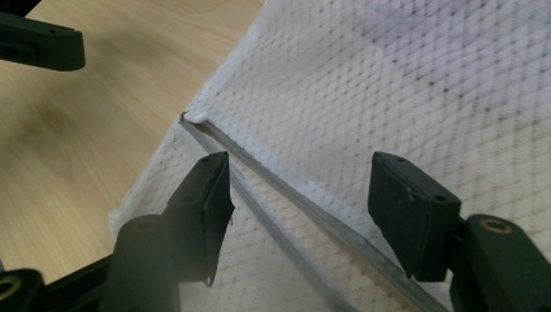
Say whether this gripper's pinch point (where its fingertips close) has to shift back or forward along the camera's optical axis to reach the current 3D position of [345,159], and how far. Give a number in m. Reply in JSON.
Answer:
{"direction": "forward", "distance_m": 0.030}

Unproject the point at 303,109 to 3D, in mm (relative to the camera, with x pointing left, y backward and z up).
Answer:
(-17, -165, 27)

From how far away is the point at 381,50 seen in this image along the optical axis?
0.506ft

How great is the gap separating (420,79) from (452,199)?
0.096m

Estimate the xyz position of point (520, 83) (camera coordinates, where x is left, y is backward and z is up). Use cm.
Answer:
(-10.7, -12.2, 3.1)

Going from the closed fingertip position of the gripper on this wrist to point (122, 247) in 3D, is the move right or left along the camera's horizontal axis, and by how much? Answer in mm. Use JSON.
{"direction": "left", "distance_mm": 42}

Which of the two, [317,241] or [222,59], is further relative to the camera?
[222,59]

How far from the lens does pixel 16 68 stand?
295 mm

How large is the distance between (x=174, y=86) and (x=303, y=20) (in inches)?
4.18

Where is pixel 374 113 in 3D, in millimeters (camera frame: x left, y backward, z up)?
(-51, -144, 21)

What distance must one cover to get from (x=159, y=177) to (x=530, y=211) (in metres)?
0.190

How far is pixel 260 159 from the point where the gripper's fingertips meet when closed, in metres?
0.054

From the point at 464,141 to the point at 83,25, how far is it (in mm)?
346

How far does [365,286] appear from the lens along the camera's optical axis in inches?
4.75

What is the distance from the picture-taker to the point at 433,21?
0.143m

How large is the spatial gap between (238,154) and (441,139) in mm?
107

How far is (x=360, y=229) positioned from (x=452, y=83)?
82 millimetres

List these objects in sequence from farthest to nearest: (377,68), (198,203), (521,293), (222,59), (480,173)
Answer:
1. (222,59)
2. (377,68)
3. (480,173)
4. (198,203)
5. (521,293)

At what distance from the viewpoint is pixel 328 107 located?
0.517 ft

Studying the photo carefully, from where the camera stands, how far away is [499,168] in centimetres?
11.5

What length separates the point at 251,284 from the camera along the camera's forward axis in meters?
0.136

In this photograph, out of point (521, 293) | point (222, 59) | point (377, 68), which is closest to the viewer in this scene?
point (521, 293)

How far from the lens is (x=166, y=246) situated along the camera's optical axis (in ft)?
0.199

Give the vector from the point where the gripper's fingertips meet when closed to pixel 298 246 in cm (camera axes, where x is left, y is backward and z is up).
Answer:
(-0.2, -2.4, -3.7)

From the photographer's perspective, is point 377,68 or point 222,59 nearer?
point 377,68

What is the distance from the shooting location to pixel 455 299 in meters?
0.066
